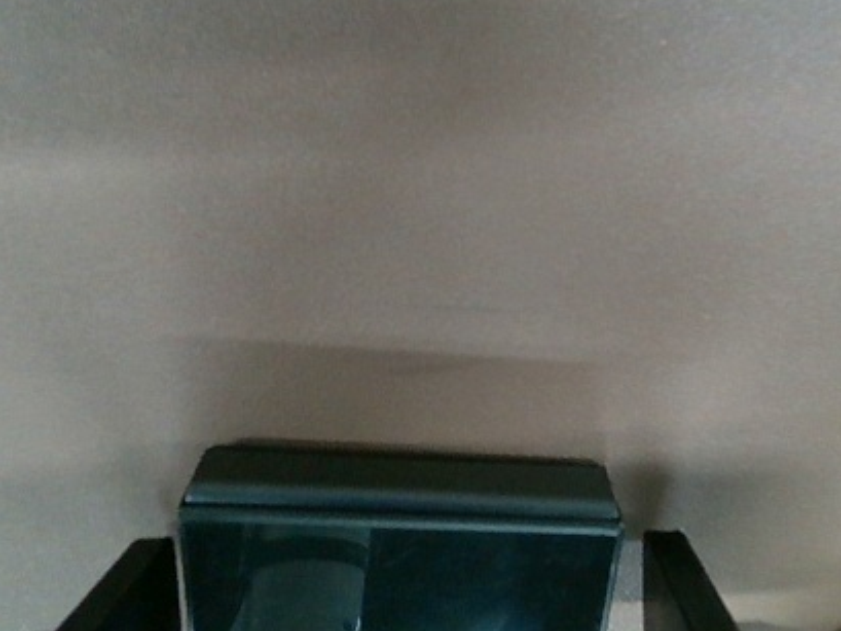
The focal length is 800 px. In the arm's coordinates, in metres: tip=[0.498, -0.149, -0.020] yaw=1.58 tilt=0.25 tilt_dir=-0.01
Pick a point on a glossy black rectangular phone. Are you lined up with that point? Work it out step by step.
Glossy black rectangular phone: pixel (404, 619)
Spot straight below the gripper: (411, 549)
Gap right in the picture ≈ 0.001 m
Gap up in the picture ≈ 0.011 m, ignoring height (the point only appears below the landing spot because of the viewpoint)
Picture right, in the arm's axes = (cos(yaw), sin(yaw)) = (cos(1.58), sin(1.58)) = (-0.009, 1.000)
Picture up, in the arm's axes = (-sin(yaw), cos(yaw)) = (-1.000, -0.009)
Move = gap right × picture right + gap up × picture up = 0.001 × (-0.009, 1.000) + 0.011 × (-1.000, -0.009) = (-0.011, 0.001) m
Target = tip + move = (0.498, -0.149) + (-0.011, 0.001) = (0.487, -0.148) m
Length of the move = √((-0.011)² + 0.001²) = 0.011 m
Lined up (within 0.02 m)? 0.011 < 0.02, so yes
